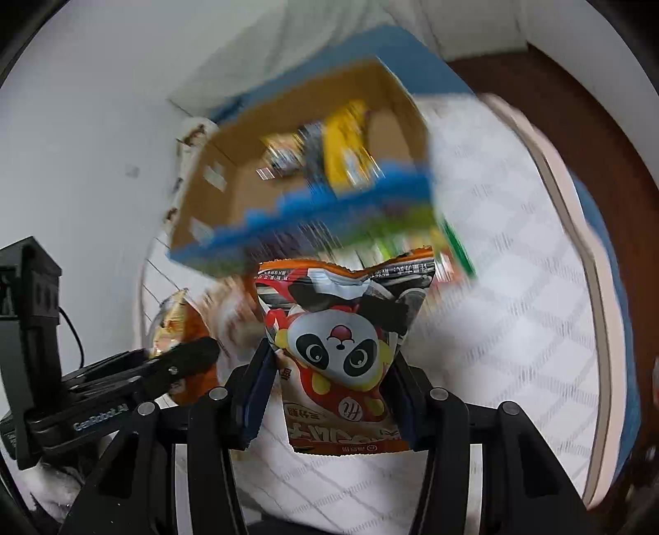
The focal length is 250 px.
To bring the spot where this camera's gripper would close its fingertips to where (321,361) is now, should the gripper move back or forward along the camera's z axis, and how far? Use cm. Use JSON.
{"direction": "back", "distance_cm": 4.1}

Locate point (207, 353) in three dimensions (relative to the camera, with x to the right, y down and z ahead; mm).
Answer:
(-81, 50, 152)

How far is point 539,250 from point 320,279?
25.8cm

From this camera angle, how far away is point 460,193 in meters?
0.263

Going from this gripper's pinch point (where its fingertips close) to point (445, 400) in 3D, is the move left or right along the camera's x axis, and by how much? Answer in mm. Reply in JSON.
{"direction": "right", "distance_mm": 36}

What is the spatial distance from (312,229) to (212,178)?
0.277m

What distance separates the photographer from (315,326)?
8.8cm

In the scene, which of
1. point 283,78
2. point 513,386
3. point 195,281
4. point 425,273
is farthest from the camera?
point 283,78

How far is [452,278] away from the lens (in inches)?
9.70

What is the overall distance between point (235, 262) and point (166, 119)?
1.625 m

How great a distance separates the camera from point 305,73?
1.047m

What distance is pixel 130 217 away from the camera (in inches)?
37.61

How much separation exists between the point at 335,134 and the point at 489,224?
250 mm

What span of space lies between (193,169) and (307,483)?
52.6 cm

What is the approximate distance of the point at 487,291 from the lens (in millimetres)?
223

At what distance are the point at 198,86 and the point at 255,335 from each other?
1733 mm

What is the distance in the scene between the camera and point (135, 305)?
19.73 inches

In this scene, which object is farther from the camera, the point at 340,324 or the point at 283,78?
the point at 283,78

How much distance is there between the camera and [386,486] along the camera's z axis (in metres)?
0.229

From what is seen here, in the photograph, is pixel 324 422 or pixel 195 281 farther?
pixel 195 281

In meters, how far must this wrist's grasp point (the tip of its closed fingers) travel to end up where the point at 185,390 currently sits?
0.107

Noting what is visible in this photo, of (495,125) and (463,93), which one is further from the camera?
(463,93)

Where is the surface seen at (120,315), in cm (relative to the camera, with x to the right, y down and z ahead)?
(-91.0, 16.5, 83.0)

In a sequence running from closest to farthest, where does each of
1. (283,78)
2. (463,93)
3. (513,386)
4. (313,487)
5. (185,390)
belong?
(185,390) → (513,386) → (313,487) → (463,93) → (283,78)

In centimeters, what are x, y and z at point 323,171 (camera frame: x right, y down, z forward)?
(-0.7, -15.0, 33.9)

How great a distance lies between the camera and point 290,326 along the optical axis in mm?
91

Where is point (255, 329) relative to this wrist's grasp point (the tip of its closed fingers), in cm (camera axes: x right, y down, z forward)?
(-10.3, 3.5, 21.5)
